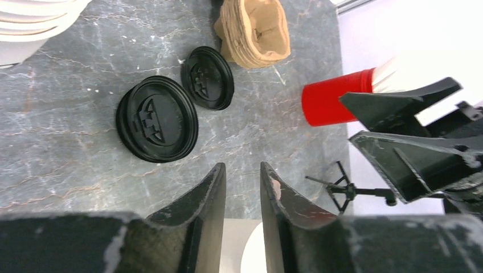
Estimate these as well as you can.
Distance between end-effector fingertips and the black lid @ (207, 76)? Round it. Approximately 24 cm.
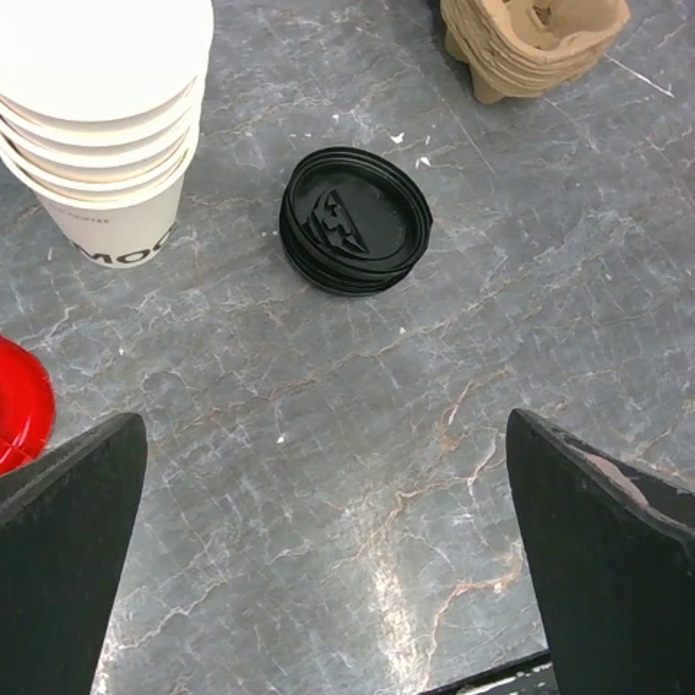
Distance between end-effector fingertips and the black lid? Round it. Approximately 26 cm.
